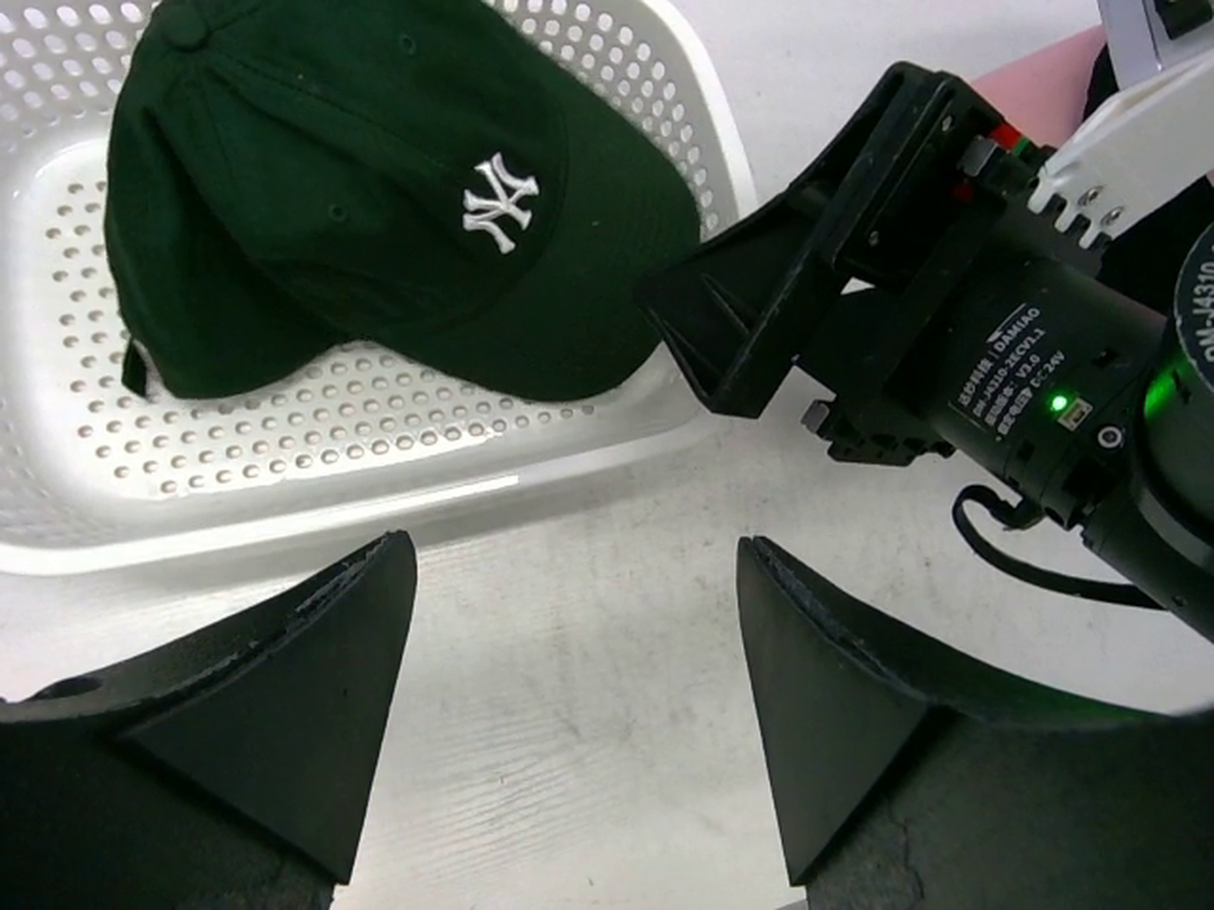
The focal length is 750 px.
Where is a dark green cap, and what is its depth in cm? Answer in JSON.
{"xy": [386, 171], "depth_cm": 27.2}
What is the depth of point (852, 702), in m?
0.082
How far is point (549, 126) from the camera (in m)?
0.295
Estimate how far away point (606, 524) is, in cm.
39.0
